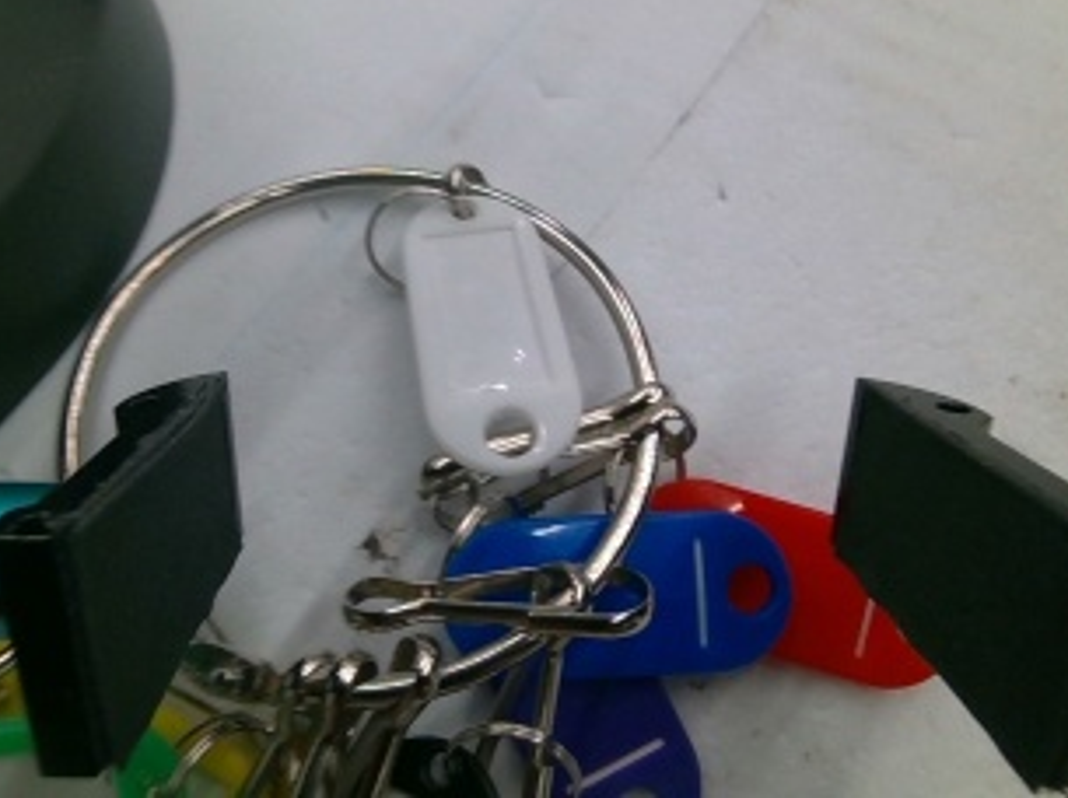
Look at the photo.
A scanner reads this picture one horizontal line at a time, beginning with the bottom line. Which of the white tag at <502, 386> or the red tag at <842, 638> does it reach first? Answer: the red tag
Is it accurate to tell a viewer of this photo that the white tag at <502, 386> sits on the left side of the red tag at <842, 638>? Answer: yes
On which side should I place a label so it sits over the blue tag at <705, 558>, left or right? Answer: right
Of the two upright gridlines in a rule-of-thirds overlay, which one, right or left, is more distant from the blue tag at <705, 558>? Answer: left
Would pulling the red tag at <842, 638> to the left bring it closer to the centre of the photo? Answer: yes
